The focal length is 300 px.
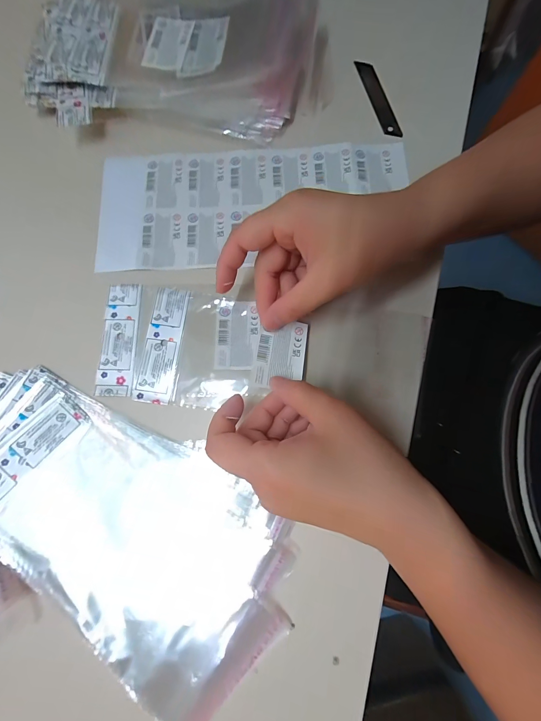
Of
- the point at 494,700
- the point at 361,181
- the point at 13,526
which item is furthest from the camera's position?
the point at 361,181

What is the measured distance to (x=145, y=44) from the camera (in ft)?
0.966

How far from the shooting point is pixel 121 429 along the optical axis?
0.242m

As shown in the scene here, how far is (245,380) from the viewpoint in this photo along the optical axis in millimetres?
250

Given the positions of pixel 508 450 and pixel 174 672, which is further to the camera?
pixel 508 450

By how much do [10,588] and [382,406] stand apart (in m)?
0.296

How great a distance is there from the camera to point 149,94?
0.972 feet

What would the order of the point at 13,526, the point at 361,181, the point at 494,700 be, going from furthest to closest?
the point at 361,181 > the point at 13,526 > the point at 494,700

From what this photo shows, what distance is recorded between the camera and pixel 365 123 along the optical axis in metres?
0.301

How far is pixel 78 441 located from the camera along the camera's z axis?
23.8 cm

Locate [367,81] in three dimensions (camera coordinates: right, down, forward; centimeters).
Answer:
(9.9, -28.6, 31.0)

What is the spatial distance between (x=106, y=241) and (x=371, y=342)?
256mm

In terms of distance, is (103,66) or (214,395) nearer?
(214,395)

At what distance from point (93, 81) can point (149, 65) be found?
2.15 inches

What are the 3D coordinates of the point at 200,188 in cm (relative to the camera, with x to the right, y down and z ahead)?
(-6.7, -16.3, 28.9)

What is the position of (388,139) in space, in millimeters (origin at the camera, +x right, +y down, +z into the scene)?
(116, -218, 298)

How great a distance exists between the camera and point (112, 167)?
0.980ft

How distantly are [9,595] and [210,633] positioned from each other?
0.456 feet

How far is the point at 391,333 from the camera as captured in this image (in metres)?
0.253

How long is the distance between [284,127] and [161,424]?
0.300 m

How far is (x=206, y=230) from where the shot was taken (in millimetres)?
280

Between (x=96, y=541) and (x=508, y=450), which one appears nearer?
(x=96, y=541)

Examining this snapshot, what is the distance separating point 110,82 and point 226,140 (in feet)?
0.410
